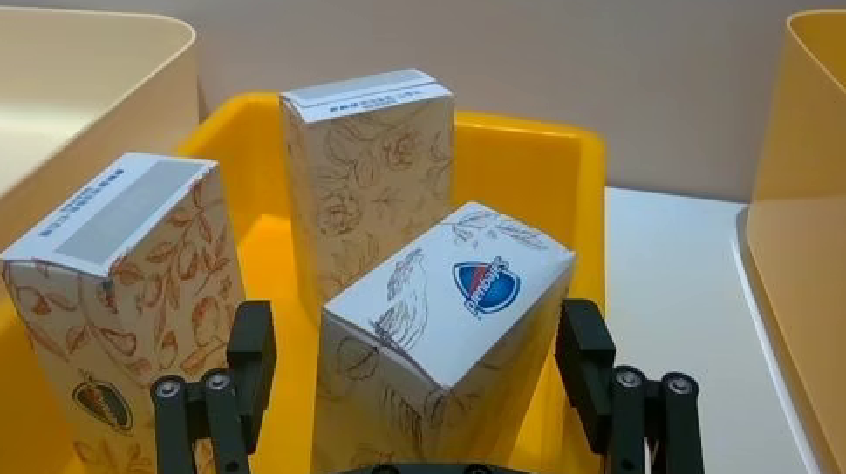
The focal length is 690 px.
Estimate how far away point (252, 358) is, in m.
0.15
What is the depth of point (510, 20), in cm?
37.8
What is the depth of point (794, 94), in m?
0.28
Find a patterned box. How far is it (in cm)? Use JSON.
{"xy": [122, 283], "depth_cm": 17.5}
